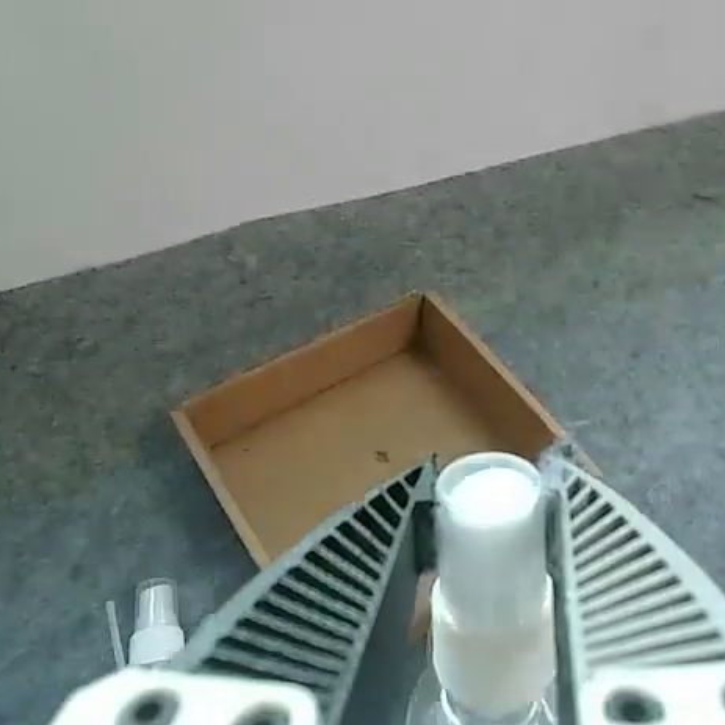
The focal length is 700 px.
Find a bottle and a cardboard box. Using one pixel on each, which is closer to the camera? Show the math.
Bottle: at (484, 696), depth ≈ 13.1 cm
Cardboard box: at (302, 431), depth ≈ 38.7 cm
Comparison: 13.1 < 38.7
Answer: bottle
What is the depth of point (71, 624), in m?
0.319
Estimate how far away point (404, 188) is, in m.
0.522
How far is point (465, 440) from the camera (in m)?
0.390
